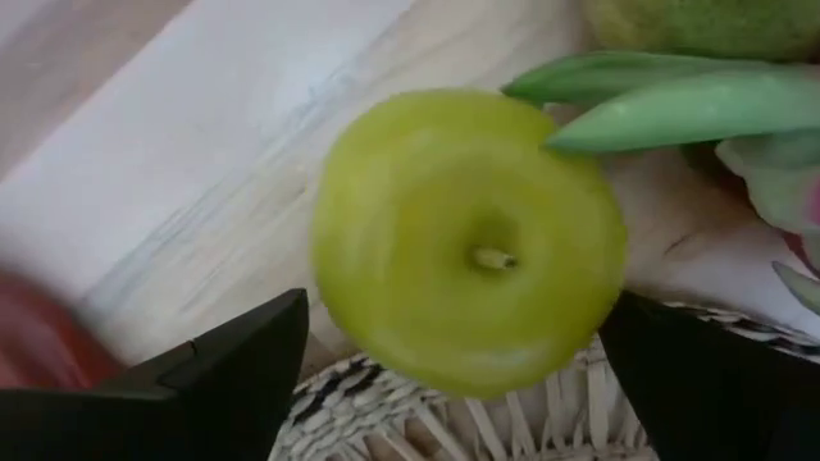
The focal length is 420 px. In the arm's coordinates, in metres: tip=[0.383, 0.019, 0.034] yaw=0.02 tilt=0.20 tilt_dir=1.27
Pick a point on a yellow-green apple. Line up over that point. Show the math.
Yellow-green apple: pixel (467, 256)
Going straight down, the gripper lands at: (452, 306)
Offset right in the image: about -0.002 m
Offset up in the image: about 0.019 m
Image right, in the arm's axes = (cos(yaw), sin(yaw)) = (cos(0.02), sin(0.02)) = (1.000, 0.020)
Image up, in the arm's axes = (-sin(yaw), cos(yaw)) = (-0.020, 1.000)
Move = offset right * image right + offset up * image up = -0.002 * (1.000, 0.020) + 0.019 * (-0.020, 1.000) = (-0.002, 0.019) m
New position = tip + move = (0.383, 0.019) + (-0.002, 0.019) = (0.381, 0.038) m
Length of the move = sqrt((-0.002)^2 + 0.019^2) = 0.019 m
Lined up before the move (within 0.02 m)? 0.019 < 0.02, so yes
